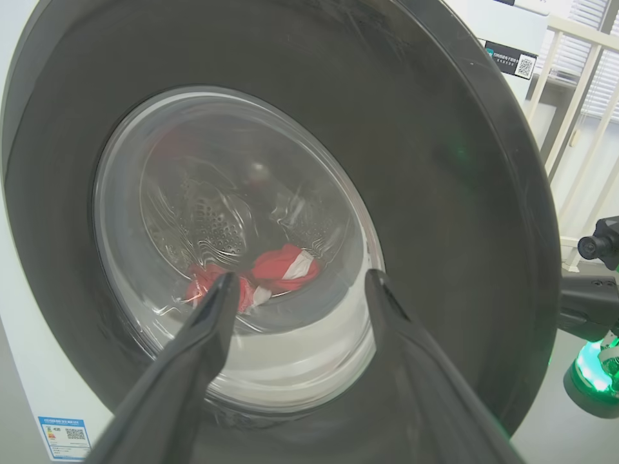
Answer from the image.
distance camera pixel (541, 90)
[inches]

About 44.2 in

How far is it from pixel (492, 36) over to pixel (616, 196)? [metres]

About 1.478 m

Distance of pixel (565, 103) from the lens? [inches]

About 44.5 in

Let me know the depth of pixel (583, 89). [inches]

About 42.4 in

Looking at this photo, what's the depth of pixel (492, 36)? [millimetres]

About 305 mm

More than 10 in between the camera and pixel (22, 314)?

Yes

